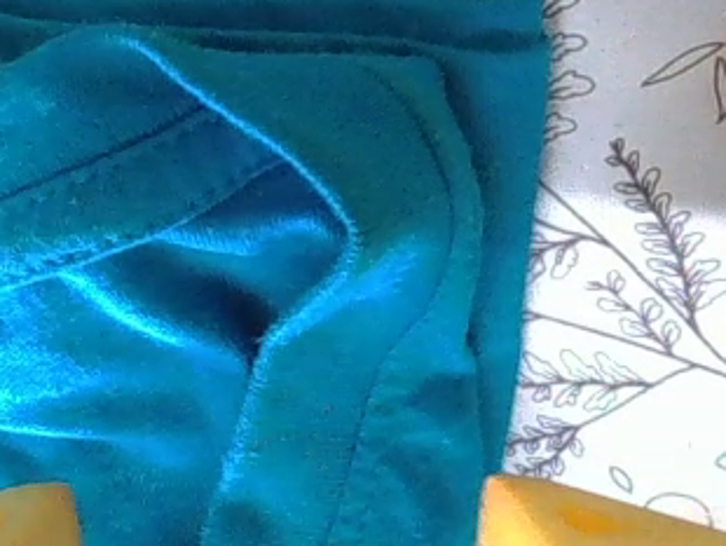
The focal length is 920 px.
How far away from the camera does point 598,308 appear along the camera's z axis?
12.6cm

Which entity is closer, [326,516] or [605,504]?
[605,504]

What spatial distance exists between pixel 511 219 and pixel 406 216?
2.2cm

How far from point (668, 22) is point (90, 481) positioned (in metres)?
0.101

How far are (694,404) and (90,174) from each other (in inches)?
3.33

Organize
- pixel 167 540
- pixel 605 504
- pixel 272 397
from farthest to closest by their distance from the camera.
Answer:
pixel 167 540
pixel 272 397
pixel 605 504

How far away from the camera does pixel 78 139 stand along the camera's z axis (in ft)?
0.342

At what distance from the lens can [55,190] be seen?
107 mm

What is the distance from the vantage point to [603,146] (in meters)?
0.114

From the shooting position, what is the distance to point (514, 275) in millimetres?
121

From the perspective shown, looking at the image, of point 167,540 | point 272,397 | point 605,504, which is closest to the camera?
point 605,504

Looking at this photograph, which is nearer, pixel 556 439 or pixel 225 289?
pixel 225 289

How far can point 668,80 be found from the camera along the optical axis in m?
0.108

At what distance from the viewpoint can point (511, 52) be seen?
0.106 meters

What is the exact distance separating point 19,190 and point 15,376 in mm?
30

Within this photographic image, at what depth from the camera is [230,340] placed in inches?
4.67

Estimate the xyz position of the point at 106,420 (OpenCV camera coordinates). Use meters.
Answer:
(-0.036, 0.021, 0.128)

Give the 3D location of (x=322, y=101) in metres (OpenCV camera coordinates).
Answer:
(-0.004, -0.018, 0.096)

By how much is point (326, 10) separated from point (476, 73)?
2.0 cm

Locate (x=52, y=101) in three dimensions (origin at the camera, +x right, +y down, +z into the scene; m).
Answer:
(-0.036, -0.020, 0.102)

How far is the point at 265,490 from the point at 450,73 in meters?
0.056

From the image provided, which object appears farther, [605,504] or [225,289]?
[225,289]

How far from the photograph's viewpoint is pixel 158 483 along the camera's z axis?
0.133 metres
